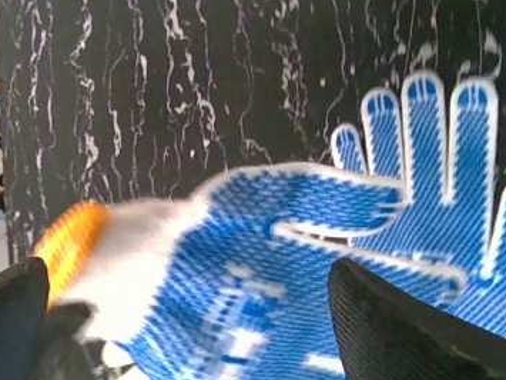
Query: As the camera sees it, are both 'the gripper isn't left of the blue-dotted glove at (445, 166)' and 'the blue-dotted glove isn't right of the gripper' true?
Result: no
Query: Compared with the spot now at the image centre, does the blue-dotted glove slip out of the picture earlier or later when the camera turns right?
Result: later
